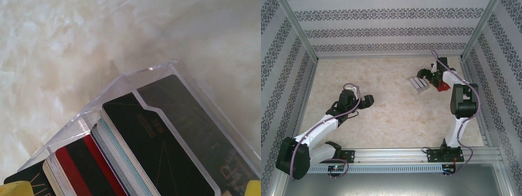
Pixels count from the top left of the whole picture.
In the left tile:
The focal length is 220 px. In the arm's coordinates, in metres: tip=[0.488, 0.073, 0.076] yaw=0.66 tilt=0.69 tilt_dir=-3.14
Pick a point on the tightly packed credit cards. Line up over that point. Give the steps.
Tightly packed credit cards: at (171, 157)
Spot straight below the gripper: (148, 185)
Gap right in the picture ≈ 0.006 m
Gap up in the picture ≈ 0.012 m
Picture right, in the arm's axes = (cos(yaw), sin(yaw)) = (cos(0.66), sin(0.66)) = (0.790, 0.613)
Picture up, in the arm's axes = (-sin(yaw), cos(yaw)) = (-0.613, 0.790)
Move = gap right × picture right + gap up × picture up = 0.006 × (0.790, 0.613) + 0.012 × (-0.613, 0.790) = (-0.003, 0.013) m
Goal = tip + move = (0.488, 0.073) + (-0.003, 0.013) = (0.485, 0.086) m
Distance to move = √((-0.003)² + 0.013²) = 0.013 m
Lined up to begin with (within 0.02 m)? 0.013 < 0.02, so yes
